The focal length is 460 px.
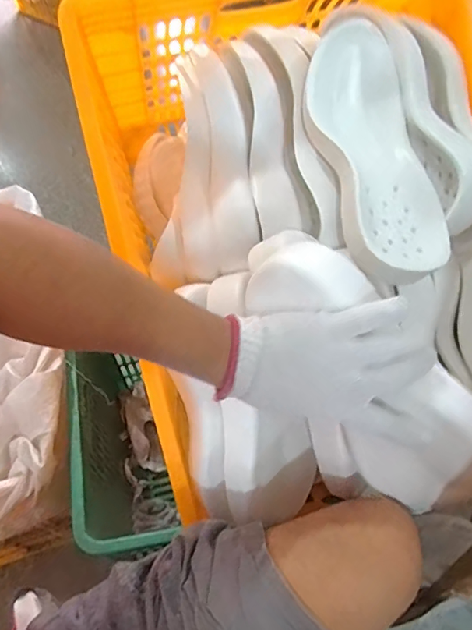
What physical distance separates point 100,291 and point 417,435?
293 mm

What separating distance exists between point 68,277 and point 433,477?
1.217 ft

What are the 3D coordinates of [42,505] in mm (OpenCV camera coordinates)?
(-298, 293, 703)

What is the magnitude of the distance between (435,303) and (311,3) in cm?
41.9

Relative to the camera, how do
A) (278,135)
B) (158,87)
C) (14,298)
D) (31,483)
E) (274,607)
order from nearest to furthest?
(14,298)
(274,607)
(278,135)
(31,483)
(158,87)

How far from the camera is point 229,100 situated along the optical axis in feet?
1.830

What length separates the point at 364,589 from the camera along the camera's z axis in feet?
1.267

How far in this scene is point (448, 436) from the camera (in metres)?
0.390

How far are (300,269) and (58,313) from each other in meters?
0.211

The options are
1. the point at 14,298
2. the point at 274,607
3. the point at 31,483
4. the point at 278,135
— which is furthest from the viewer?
the point at 31,483

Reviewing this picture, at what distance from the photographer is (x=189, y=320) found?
33.9cm

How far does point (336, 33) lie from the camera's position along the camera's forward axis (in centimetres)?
54.5

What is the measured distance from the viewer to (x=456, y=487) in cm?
44.3

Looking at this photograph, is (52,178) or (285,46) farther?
(52,178)

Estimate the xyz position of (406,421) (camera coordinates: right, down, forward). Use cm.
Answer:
(14.7, 9.2, 39.5)

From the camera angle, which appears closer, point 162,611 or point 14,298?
point 14,298

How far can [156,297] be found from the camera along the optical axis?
0.323 meters

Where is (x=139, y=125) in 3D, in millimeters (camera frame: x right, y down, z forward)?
(-184, -358, 866)

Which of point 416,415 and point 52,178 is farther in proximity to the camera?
point 52,178

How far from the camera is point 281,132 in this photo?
55.8 cm

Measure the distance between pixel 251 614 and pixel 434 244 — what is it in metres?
0.400

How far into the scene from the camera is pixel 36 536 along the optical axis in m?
1.009

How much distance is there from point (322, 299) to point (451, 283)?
0.857ft
